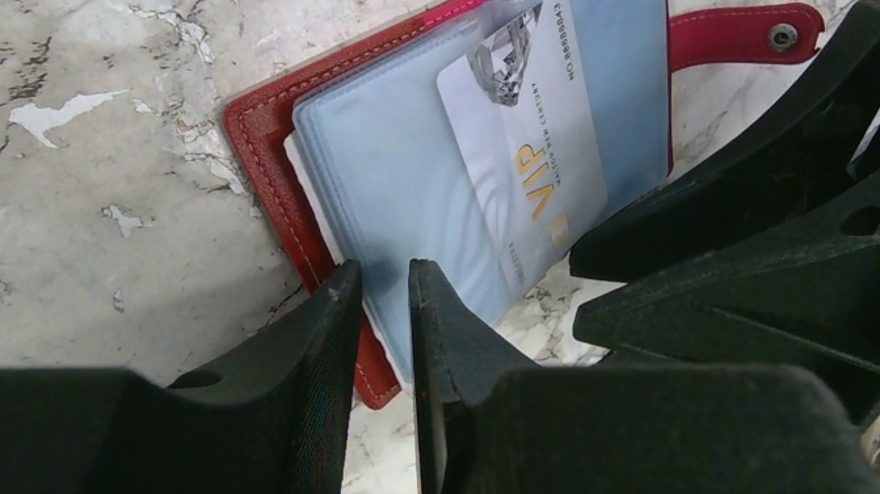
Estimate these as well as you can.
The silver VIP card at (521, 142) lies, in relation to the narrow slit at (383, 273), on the right side of it in the image.
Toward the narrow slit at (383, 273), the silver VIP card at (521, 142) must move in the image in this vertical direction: down.
